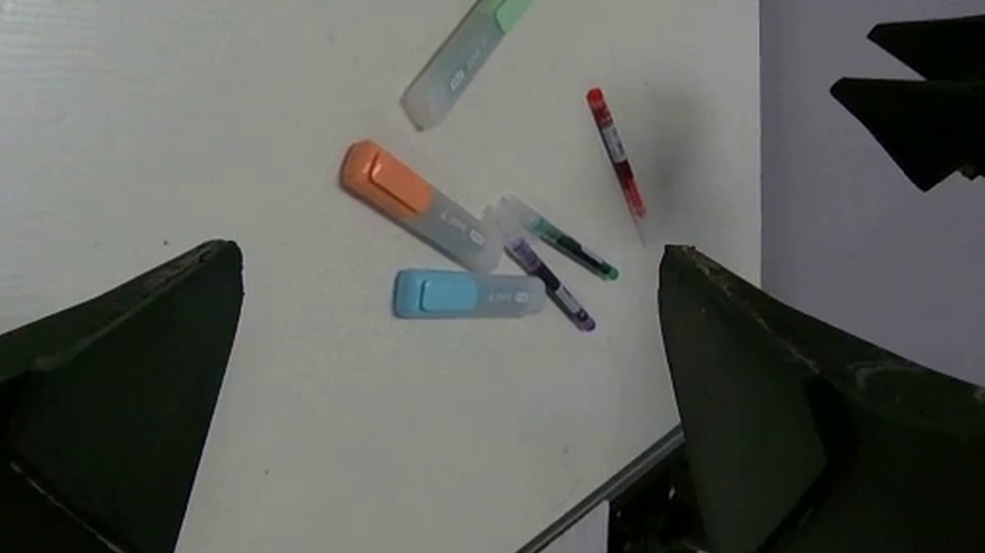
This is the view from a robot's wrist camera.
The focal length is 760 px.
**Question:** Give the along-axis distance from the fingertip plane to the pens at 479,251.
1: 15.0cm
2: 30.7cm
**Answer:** 1

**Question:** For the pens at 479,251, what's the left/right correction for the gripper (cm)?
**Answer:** Right: 0.7cm

